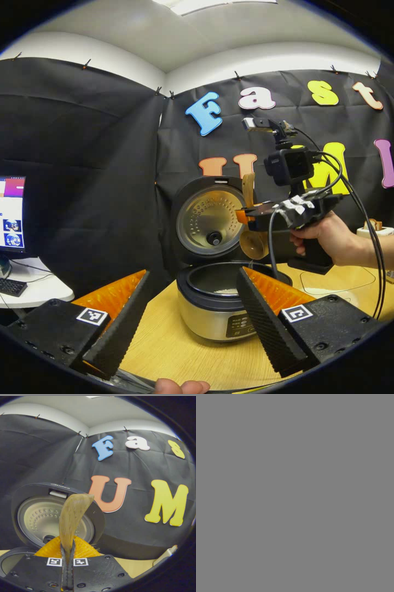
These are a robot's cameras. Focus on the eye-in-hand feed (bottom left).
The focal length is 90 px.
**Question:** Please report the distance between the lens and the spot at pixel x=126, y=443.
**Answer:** Close to 76.0 centimeters.

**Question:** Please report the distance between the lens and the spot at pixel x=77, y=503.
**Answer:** Close to 8.8 centimeters.

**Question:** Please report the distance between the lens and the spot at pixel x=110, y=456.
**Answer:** Close to 80.9 centimeters.

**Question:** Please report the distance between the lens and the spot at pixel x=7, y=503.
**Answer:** Close to 53.4 centimeters.

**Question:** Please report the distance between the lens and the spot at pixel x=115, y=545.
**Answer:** Close to 54.3 centimeters.

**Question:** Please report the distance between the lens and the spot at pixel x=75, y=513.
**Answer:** Close to 8.7 centimeters.

